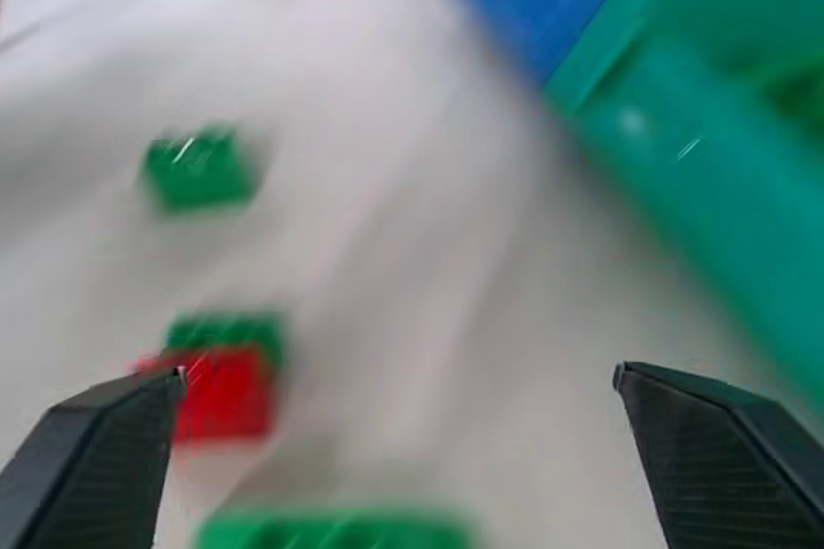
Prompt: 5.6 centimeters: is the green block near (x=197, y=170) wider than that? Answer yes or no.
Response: No

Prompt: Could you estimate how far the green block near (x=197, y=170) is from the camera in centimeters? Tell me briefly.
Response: Looks like 19.2 centimeters.

